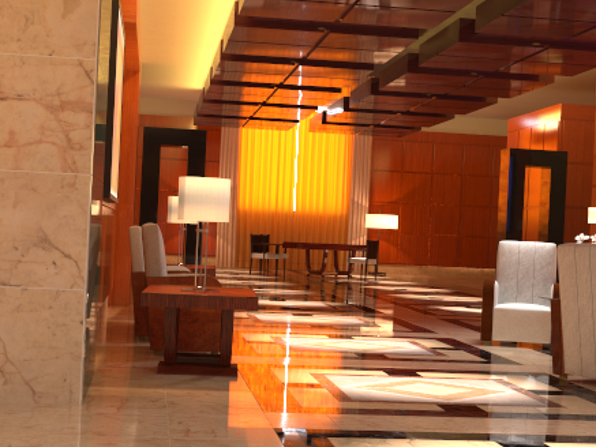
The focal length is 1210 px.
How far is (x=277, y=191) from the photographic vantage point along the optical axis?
101ft

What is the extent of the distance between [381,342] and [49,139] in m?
5.17

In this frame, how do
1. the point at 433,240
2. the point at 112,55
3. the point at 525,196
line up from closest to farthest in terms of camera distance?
the point at 112,55, the point at 525,196, the point at 433,240

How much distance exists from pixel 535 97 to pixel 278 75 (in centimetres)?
1010

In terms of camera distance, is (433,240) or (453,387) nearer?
(453,387)

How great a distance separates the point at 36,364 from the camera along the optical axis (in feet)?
20.5

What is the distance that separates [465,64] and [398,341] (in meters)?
6.08

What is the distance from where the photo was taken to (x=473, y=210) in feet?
103

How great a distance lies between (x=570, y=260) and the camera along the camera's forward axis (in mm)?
8194

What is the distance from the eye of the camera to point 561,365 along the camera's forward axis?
8.35 metres

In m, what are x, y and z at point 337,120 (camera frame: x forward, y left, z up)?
(24.68, -0.81, 2.10)

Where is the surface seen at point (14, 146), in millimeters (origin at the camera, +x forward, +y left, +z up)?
(6231, 1453, 394)

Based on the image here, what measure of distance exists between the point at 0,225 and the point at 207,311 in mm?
2817

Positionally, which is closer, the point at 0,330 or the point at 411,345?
the point at 0,330

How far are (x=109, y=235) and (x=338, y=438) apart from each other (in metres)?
5.61

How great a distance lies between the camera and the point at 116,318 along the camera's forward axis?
1220cm

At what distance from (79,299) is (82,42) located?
1.32 meters

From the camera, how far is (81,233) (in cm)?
627

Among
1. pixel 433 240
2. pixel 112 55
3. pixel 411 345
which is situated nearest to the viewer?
pixel 112 55

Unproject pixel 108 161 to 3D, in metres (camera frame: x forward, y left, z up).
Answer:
(8.72, 1.36, 0.44)

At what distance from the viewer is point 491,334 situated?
1098cm

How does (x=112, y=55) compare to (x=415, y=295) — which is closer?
(x=112, y=55)

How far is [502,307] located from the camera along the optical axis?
36.0 feet
